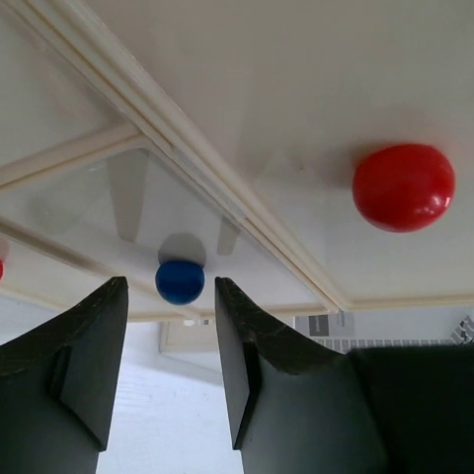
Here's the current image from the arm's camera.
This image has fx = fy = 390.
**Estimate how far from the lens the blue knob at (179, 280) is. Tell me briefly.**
In this image, the depth of the blue knob at (179, 280) is roughly 14.6 cm.

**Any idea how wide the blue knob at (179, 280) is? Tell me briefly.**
Side to side, the width of the blue knob at (179, 280) is about 1.9 cm.

